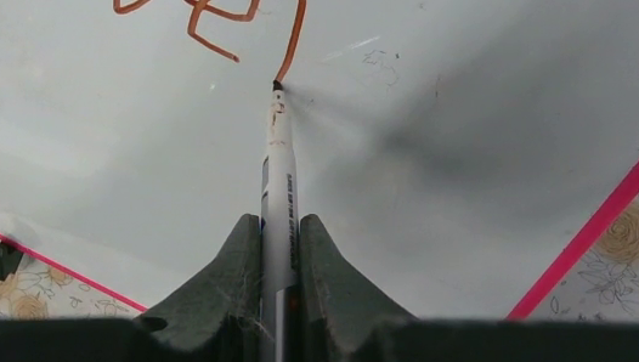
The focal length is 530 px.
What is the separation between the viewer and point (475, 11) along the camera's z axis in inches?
5.57

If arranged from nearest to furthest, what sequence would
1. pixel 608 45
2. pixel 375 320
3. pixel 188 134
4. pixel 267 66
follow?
pixel 375 320
pixel 608 45
pixel 267 66
pixel 188 134

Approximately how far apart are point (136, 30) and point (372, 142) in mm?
95

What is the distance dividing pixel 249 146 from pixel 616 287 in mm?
264

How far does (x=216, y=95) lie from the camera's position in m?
0.193

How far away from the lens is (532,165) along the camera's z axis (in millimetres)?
167

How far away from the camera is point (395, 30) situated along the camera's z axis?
0.502ft

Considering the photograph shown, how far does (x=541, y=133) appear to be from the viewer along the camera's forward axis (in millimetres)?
158

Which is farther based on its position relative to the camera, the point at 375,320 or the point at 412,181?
the point at 412,181

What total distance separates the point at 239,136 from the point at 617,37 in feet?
0.418

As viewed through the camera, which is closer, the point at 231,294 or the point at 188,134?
the point at 231,294

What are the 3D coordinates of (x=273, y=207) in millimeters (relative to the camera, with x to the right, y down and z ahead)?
(-12, 7, 138)

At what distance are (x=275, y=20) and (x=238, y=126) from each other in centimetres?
5.0

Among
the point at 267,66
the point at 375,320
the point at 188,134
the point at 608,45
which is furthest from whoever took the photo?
the point at 188,134

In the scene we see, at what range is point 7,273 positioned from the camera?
1.152 ft

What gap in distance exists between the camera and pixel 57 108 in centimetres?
23.4

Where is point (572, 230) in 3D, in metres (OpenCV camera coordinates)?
(0.083, 0.016, 0.178)

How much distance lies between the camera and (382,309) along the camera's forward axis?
83mm

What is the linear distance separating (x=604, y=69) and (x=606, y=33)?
0.010m

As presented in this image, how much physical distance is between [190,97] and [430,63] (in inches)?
3.67

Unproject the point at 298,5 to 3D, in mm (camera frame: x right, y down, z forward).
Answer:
(-7, -54, 158)

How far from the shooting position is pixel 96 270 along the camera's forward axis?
1.071 feet

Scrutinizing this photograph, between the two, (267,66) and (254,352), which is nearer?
(254,352)
